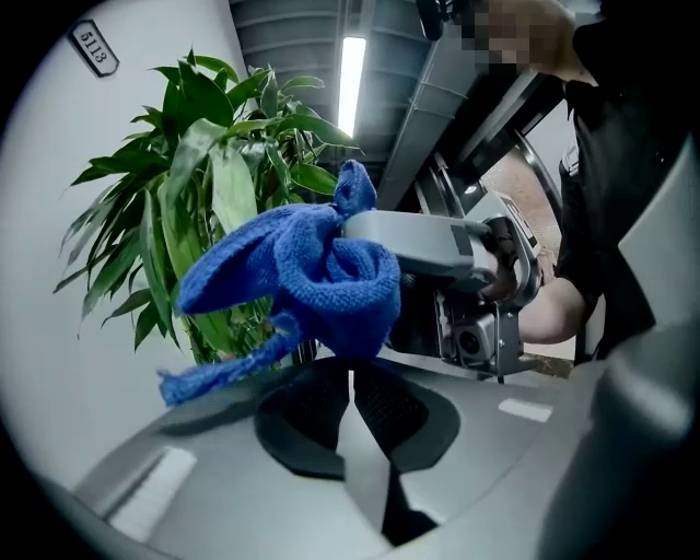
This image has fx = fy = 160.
I'd like to know which is nearer the camera: pixel column 494, row 324 or pixel column 423, row 171.

Pixel column 494, row 324 is the nearer one.

Judging by depth only, is pixel column 360, row 275 nearer to the viewer than pixel column 374, row 168? True or false?

True

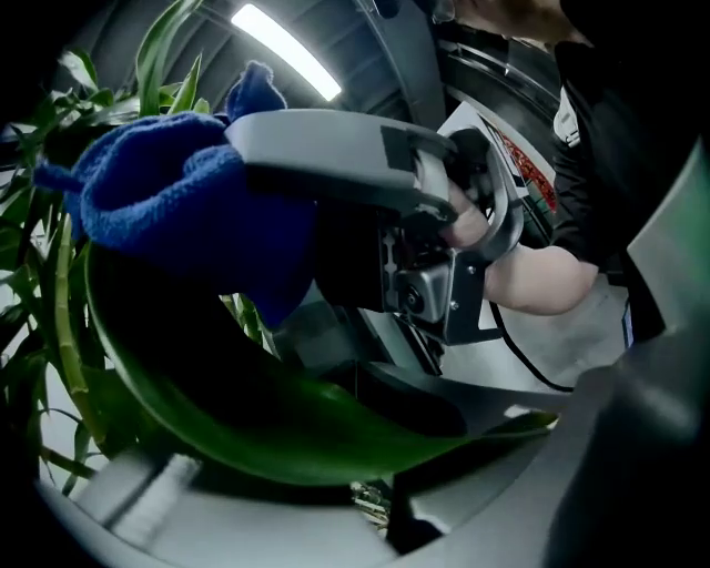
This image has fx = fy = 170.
I'd like to know which is nearer the camera: pixel column 394, row 266 or pixel column 406, row 336.

Pixel column 394, row 266 is the nearer one.

Judging by depth only, is pixel column 412, row 243 nearer to the viewer than pixel column 416, row 199? True or false?

False

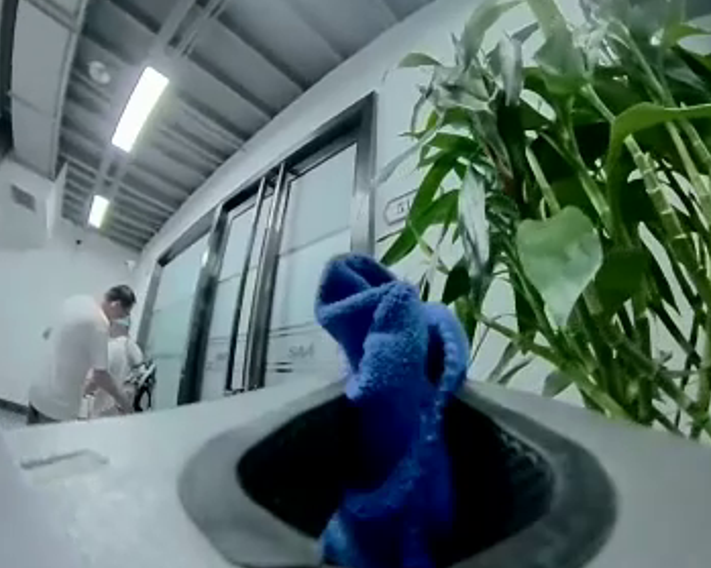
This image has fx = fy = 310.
I'd like to know which is nearer the camera: pixel column 618, row 412 or the blue microfibre cloth at column 388, row 389.

The blue microfibre cloth at column 388, row 389 is the nearer one.

Judging by depth only, is pixel column 151, row 165 nearer to the viewer than pixel column 263, row 143? True or false?

False

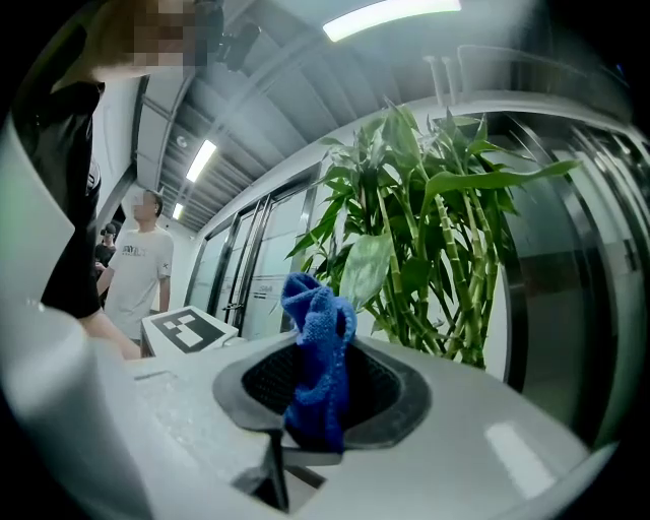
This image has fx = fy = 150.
I'd like to know which is nearer the camera: the cloth at column 317, row 349 or pixel column 253, row 250.

The cloth at column 317, row 349 is the nearer one.

Judging by depth only, is pixel column 267, row 219 nearer to the viewer than pixel column 195, row 268? True or false?

True

